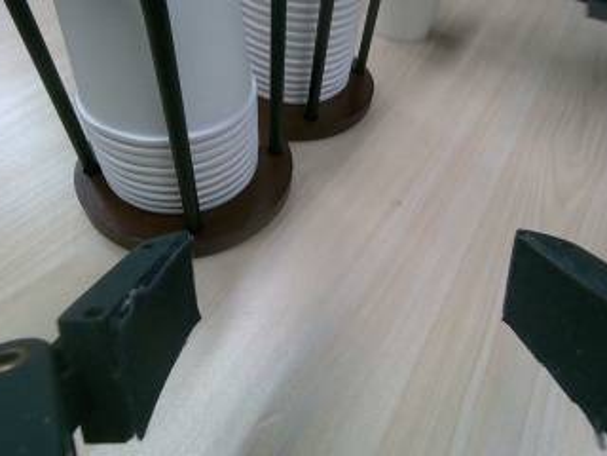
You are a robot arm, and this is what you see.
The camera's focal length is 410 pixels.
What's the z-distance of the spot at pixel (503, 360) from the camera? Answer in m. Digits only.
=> 0.171
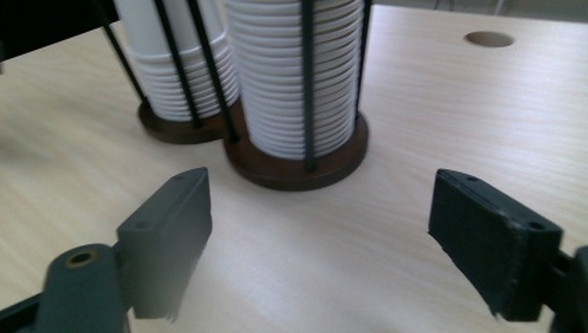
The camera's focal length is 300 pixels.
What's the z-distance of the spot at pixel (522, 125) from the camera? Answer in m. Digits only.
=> 0.223
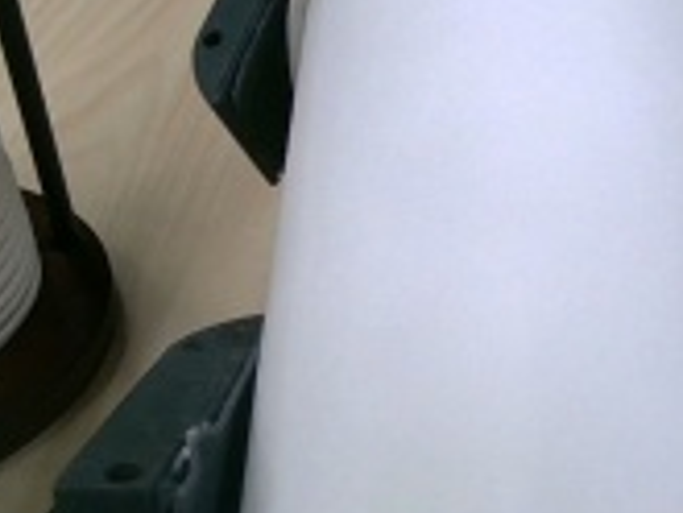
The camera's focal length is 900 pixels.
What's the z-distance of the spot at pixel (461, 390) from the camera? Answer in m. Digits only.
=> 0.062
